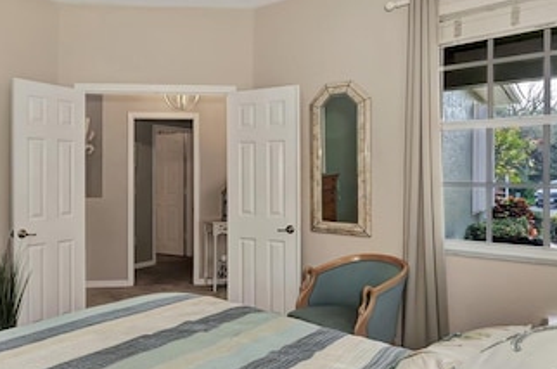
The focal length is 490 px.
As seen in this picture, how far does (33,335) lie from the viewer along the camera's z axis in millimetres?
1646

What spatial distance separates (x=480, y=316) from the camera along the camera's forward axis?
3346mm

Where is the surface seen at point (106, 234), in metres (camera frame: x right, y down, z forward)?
(-2.10, 0.61, 5.71)

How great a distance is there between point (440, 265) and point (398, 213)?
0.45m

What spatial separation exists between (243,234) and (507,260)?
192cm

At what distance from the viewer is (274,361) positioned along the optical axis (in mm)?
1577

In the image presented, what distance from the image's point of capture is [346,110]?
388 cm

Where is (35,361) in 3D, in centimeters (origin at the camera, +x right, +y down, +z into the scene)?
(-74, 54, 141)

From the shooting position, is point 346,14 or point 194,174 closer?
point 346,14

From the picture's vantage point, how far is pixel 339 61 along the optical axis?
3.88 meters

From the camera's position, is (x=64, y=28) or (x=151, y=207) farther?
(x=151, y=207)

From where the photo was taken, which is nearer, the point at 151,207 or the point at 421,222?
the point at 421,222

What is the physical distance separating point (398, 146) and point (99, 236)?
147 inches

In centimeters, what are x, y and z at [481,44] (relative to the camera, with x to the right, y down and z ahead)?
(129, -92, 344)

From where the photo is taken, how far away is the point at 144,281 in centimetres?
601

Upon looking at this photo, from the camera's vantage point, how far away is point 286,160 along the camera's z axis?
3.96 meters

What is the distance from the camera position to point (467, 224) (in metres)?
3.54

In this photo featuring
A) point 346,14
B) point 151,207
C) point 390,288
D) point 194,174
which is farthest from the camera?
point 151,207

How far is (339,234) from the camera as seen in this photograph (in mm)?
3930

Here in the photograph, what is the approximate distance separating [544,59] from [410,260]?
1467 millimetres

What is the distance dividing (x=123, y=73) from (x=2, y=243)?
66.8 inches

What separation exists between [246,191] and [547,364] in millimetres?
3298

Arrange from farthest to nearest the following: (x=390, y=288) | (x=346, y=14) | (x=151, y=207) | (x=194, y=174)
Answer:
(x=151, y=207) > (x=194, y=174) > (x=346, y=14) > (x=390, y=288)
